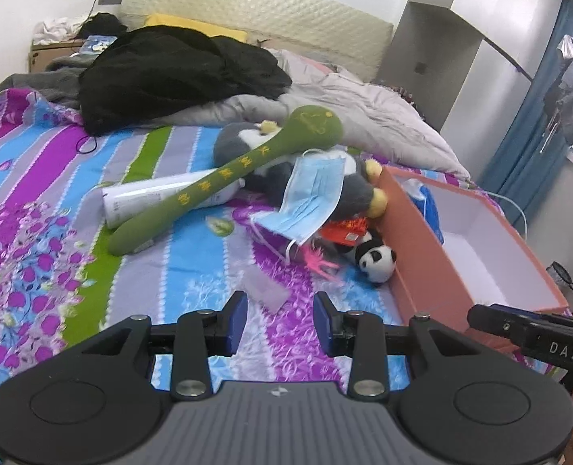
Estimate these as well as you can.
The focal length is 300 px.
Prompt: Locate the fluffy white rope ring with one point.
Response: This photo doesn't show any fluffy white rope ring.

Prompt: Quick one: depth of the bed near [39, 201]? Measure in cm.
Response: Its depth is about 34.9 centimetres.

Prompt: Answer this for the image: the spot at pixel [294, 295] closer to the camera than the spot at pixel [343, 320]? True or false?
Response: False.

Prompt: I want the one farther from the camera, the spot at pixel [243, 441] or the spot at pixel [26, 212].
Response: The spot at pixel [26, 212] is deeper.

